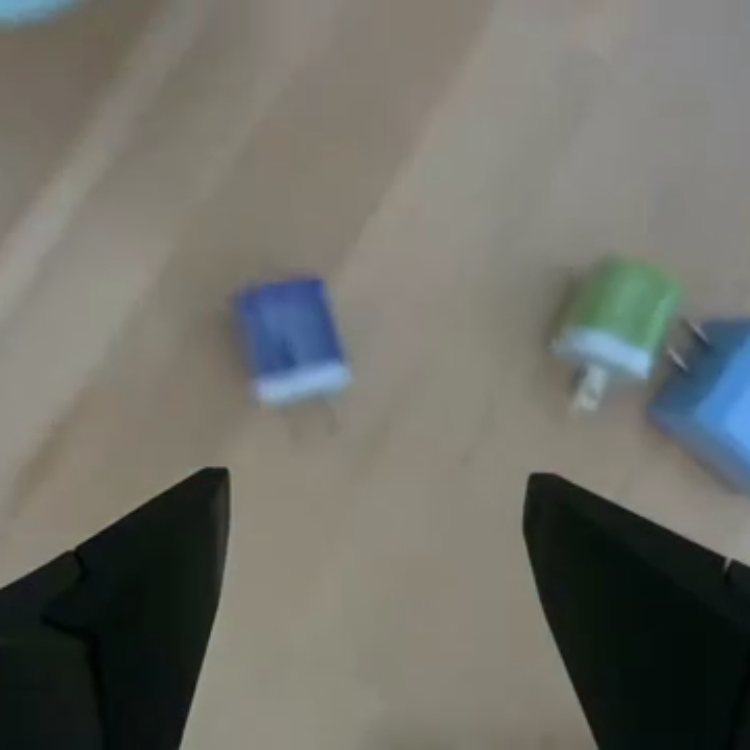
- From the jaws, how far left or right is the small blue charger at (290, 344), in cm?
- left 1.7 cm
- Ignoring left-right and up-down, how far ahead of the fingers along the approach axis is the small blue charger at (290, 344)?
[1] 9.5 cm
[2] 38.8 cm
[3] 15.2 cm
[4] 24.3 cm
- 1
